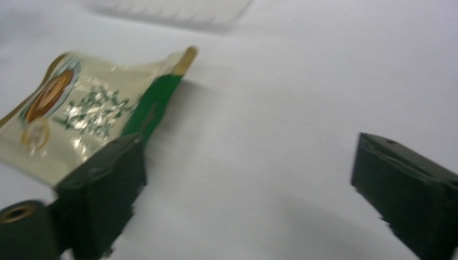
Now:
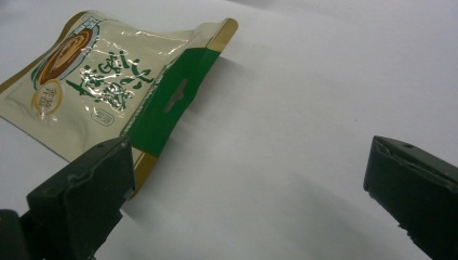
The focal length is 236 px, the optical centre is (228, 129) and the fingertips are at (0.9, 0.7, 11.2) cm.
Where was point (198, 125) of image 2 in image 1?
[172, 143]
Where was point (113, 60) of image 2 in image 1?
[94, 95]
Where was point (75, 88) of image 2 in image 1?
[60, 124]
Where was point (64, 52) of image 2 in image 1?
[48, 92]
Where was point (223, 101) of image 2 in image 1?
[193, 119]
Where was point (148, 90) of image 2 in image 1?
[127, 117]
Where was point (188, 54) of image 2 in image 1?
[157, 81]
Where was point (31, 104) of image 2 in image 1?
[21, 142]
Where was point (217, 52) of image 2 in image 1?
[180, 76]
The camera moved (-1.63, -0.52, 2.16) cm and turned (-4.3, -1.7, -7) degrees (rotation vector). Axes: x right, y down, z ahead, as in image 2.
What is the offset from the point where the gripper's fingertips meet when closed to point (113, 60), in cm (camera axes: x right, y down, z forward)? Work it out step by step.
Same point in image 1: (94, 95)
Lens distortion: small
Without the rotation = (94, 95) rotated by (4.3, 1.7, 7) degrees = (107, 62)
Shift in x = 107 - 113 = -6 px, too small to triangulate
Depth by eye ~ 18.1 cm
Right of the camera = (x - centre x) * depth / focal length = (113 - 228) * 18.1 / 236 = -8.8 cm
Down from the camera = (y - centre y) * depth / focal length = (60 - 129) * 18.1 / 236 = -5.3 cm
Offset = (right, down, depth) - fingertips = (-8.8, -5.3, 18.1) - (0.9, 0.7, 11.2) = (-9.7, -6.0, 6.9) cm
Between the fingers? no
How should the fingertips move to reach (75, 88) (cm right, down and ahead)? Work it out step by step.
Same point in image 1: (60, 124)
Lens distortion: small
Without the rotation = (60, 124) rotated by (4.3, 1.7, 7) degrees = (72, 87)
Shift in x = 72 - 75 = -3 px, too small to triangulate
Depth by eye ~ 17.1 cm
Right of the camera ~ -11.3 cm
Down from the camera ~ -3.0 cm
Offset = (right, down, depth) - fingertips = (-11.3, -3.0, 17.1) - (0.9, 0.7, 11.2) = (-12.2, -3.7, 5.9) cm
Between the fingers? no
